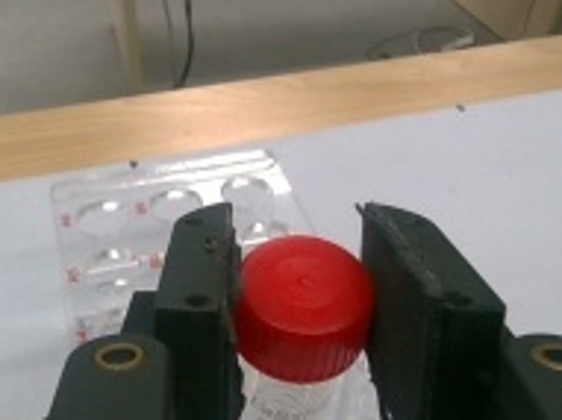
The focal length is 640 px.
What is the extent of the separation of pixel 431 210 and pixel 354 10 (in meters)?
1.929

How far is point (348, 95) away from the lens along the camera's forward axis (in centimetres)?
44.2

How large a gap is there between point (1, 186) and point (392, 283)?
0.280m

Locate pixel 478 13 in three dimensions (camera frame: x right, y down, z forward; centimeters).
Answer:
(60.7, -61.0, 207.4)

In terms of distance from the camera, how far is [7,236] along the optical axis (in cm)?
29.3

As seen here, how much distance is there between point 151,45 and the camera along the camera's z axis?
1.728 meters

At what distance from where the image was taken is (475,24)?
2076 mm

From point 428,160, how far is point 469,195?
34mm

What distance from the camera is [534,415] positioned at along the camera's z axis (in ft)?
0.217

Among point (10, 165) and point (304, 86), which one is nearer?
point (10, 165)

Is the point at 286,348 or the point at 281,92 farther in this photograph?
the point at 281,92

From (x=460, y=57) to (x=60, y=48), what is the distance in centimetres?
165.1

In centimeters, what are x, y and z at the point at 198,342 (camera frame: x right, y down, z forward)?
(-1.0, 1.6, 7.7)

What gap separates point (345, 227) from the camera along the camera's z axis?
12.18 inches

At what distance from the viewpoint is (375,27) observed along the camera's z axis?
2.034m

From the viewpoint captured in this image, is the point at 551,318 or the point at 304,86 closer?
the point at 551,318

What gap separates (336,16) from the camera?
82.18 inches

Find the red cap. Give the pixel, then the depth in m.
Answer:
(304, 303), 0.091 m
